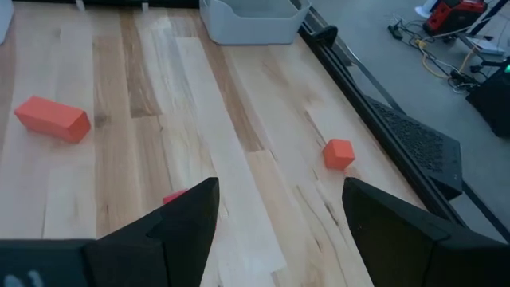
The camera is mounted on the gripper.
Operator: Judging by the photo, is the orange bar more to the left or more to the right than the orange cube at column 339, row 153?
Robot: left
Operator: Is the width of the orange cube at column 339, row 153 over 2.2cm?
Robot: yes
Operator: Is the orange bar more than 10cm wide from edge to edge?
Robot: no
